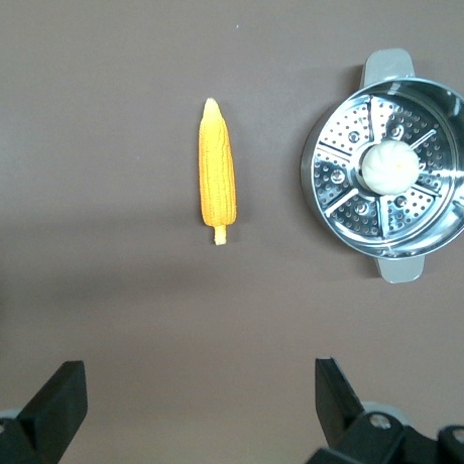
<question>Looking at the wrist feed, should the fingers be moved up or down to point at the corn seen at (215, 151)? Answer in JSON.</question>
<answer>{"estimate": "up"}</answer>
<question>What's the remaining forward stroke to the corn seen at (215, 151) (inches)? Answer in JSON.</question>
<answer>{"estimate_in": 15.6}</answer>
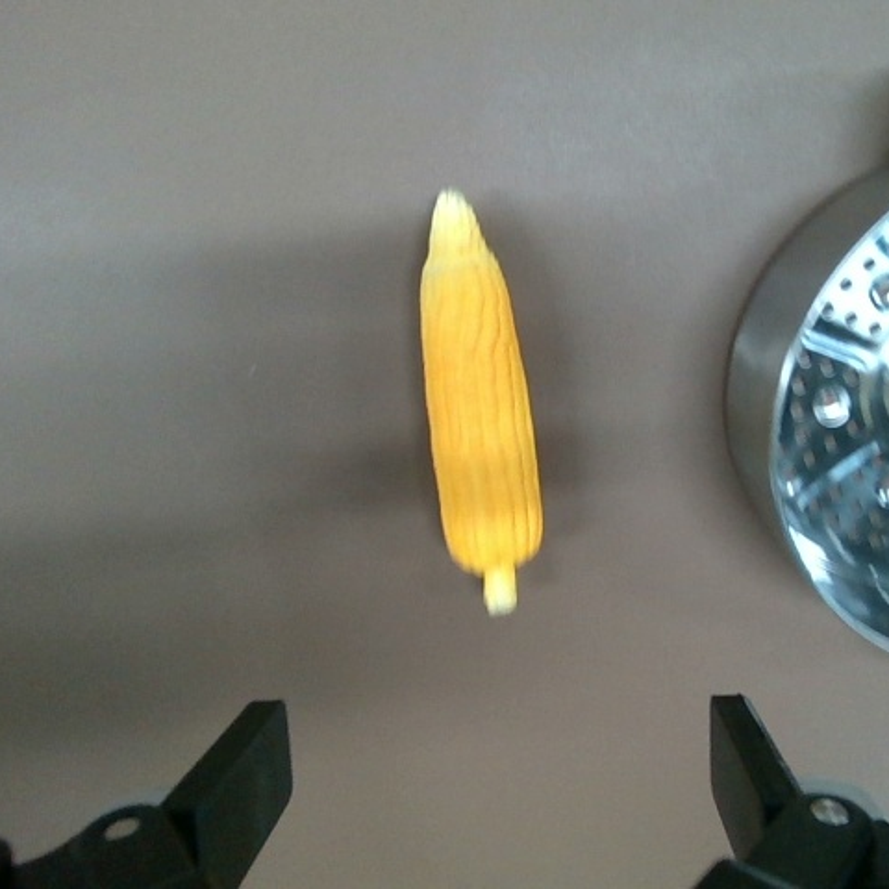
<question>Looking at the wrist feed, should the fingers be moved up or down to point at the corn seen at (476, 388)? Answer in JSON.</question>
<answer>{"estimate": "up"}</answer>
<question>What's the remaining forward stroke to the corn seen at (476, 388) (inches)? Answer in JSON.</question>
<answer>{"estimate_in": 6.8}</answer>
